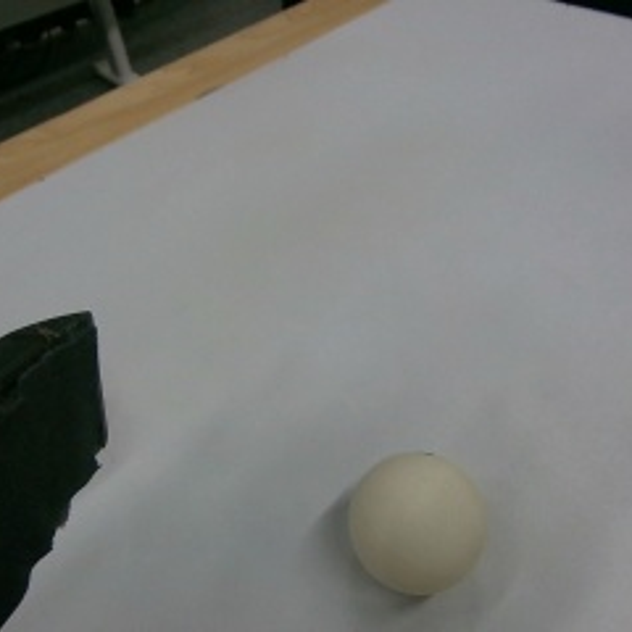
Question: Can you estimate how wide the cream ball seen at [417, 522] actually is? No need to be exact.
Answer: 4 cm

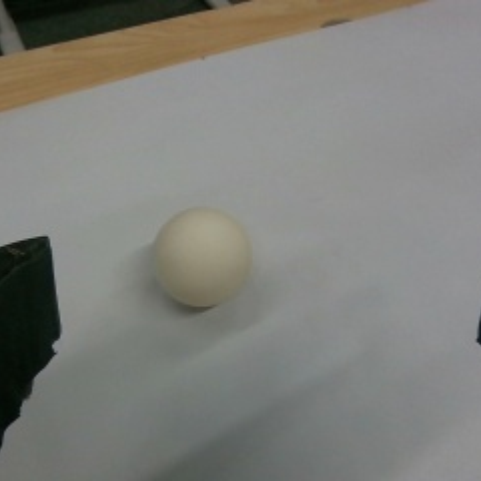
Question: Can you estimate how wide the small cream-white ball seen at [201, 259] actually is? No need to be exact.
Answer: 4 cm

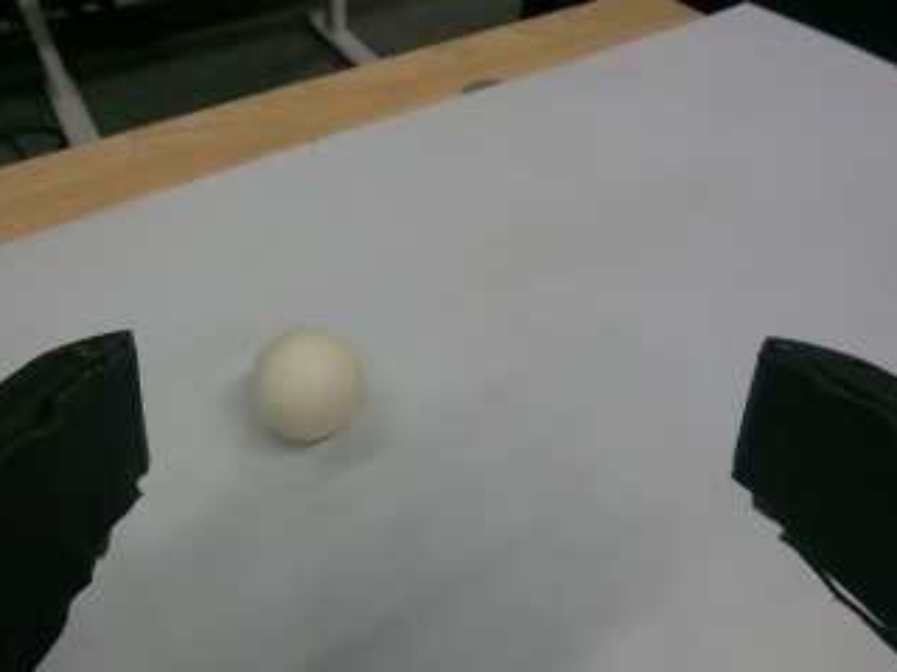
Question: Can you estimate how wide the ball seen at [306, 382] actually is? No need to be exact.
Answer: 4 cm

